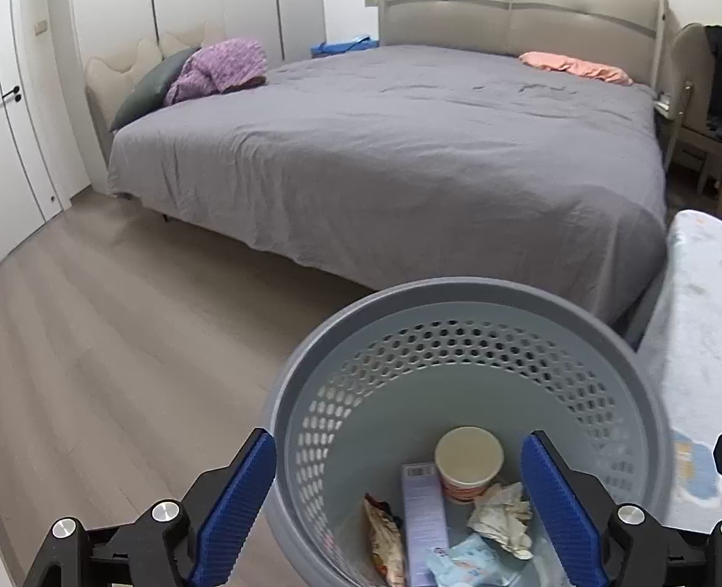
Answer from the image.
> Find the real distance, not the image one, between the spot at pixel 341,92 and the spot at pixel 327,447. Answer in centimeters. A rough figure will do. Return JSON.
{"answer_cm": 90}
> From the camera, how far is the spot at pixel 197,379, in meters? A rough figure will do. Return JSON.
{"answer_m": 0.85}
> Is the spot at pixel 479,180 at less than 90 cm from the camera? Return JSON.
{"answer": true}
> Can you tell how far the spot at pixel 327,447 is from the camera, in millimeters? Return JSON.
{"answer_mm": 294}
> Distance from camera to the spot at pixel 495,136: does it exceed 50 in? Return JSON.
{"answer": false}
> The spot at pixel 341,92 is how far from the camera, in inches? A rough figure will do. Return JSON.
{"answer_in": 36}
